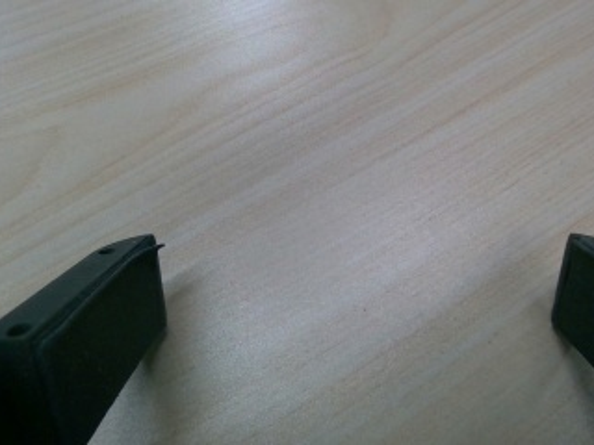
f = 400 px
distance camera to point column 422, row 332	3.9 inches
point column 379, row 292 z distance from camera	4.1 inches
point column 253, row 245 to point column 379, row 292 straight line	1.4 inches
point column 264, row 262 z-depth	4.3 inches
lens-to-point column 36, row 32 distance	6.1 inches
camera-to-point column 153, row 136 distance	5.2 inches
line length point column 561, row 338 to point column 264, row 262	3.1 inches
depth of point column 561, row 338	3.8 inches
